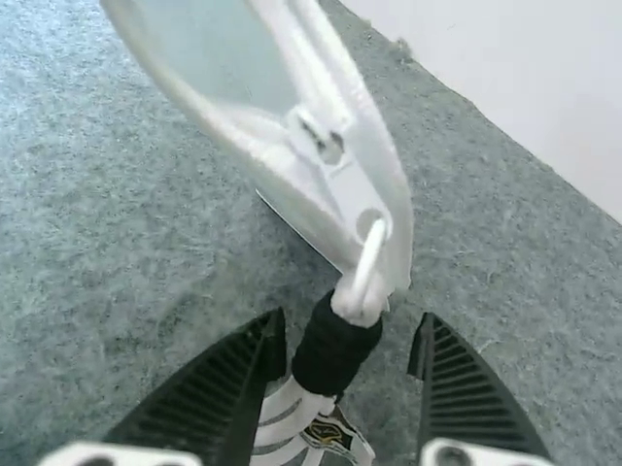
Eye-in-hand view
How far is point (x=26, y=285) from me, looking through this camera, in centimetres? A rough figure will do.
21
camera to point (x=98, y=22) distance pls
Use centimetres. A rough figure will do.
34
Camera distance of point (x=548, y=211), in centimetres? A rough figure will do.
33
